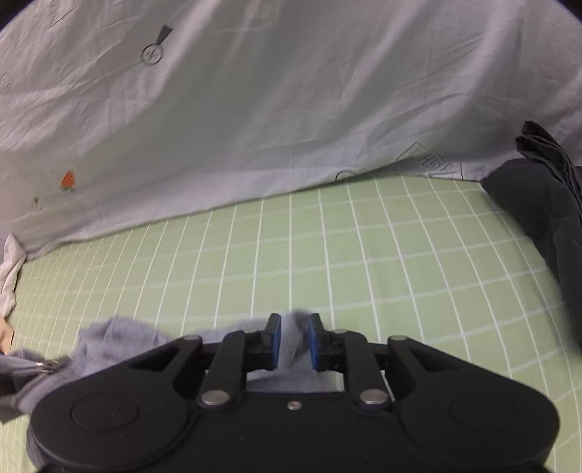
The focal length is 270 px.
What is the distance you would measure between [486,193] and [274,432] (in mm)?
383

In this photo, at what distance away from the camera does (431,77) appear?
0.23m

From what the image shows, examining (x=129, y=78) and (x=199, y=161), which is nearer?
(x=129, y=78)

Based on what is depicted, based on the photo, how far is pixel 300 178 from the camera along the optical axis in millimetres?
351

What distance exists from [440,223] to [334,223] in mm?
126

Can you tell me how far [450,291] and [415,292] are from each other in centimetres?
3.7

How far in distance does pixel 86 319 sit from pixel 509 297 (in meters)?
0.52

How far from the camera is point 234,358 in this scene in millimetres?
74

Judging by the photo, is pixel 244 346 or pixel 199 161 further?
pixel 199 161

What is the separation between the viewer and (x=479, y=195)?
29.8cm

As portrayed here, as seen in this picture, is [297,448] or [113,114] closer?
[297,448]

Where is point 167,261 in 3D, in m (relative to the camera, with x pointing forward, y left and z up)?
(0.325, 0.170, -0.011)

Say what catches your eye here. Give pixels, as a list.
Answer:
- dark grey folded garment (545, 203)

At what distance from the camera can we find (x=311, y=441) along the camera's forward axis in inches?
1.71

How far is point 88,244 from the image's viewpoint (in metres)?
0.40

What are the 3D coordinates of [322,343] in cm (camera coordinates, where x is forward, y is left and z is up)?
(9.6, -0.9, -3.3)

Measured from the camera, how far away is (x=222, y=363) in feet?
0.23

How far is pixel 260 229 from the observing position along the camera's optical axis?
1.075 feet
